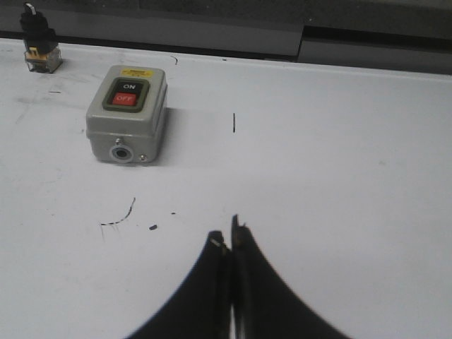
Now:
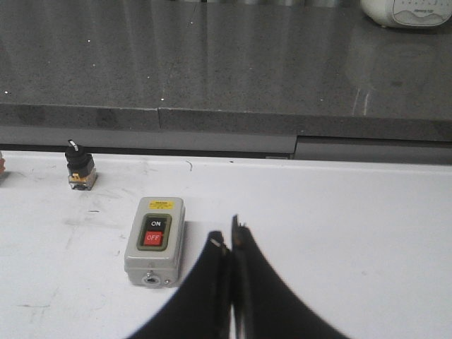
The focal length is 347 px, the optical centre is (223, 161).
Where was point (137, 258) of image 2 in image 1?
[103, 117]
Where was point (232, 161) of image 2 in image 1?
[224, 59]
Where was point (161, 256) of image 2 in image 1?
[134, 117]
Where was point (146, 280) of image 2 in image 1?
[115, 153]
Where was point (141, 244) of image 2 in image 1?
[109, 103]
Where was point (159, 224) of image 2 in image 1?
[133, 87]
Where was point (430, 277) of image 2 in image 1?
out of view
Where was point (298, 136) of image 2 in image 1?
[304, 29]
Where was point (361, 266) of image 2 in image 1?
[378, 157]
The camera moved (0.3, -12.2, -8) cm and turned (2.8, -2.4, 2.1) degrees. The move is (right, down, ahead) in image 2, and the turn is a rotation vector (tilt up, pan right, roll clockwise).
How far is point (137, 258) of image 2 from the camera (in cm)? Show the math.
In image 1: (103, 117)
Lens distortion: small
With the camera's turn undone = (103, 117) rotated by (-2.8, 2.4, -2.1) degrees = (118, 139)
Parallax in y = 139 - 258 = -119 px
Pixels from centre = 139 - 161 = -22 px
Depth = (focal length * move down - pixels from centre * move ahead) / parallax = (347 * (-12.2) - (-22) * (-8)) / (-119) = (-4233.4 - 176) / (-119) = -4409.4 / (-119) = 37.1 cm
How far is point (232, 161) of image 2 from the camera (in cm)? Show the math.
In image 1: (224, 59)
Lens distortion: small
With the camera's turn undone = (224, 59) rotated by (-2.8, 2.4, -2.1) degrees = (235, 77)
Parallax in y = 77 - 161 = -84 px
Pixels from centre = 77 - 161 = -84 px
Depth = (focal length * move down - pixels from centre * move ahead) / parallax = (347 * (-12.2) - (-84) * (-8)) / (-84) = (-4233.4 - 672) / (-84) = -4905.4 / (-84) = 58.4 cm
